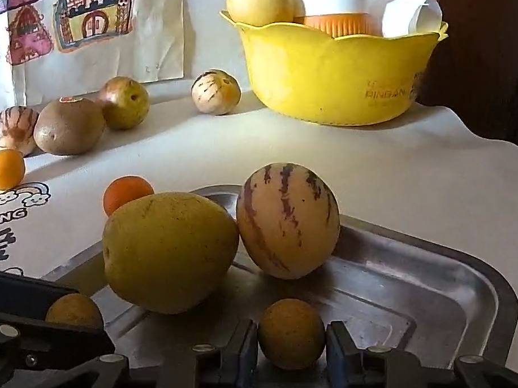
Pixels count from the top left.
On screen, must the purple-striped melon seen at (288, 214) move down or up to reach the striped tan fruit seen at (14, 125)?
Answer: up
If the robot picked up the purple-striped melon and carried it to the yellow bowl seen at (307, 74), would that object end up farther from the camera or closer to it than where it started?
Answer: farther
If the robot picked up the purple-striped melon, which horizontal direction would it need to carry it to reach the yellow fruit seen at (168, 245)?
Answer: left
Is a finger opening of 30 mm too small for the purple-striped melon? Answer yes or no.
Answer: yes
